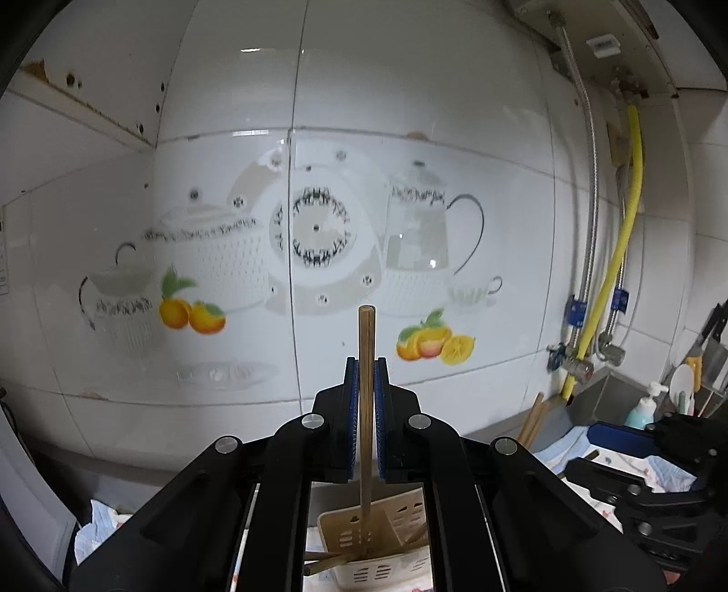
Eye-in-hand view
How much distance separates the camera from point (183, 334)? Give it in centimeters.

21.1

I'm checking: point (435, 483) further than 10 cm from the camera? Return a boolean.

false

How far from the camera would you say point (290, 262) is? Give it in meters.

0.227

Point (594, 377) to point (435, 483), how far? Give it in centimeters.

61.4

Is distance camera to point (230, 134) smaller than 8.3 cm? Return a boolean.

false

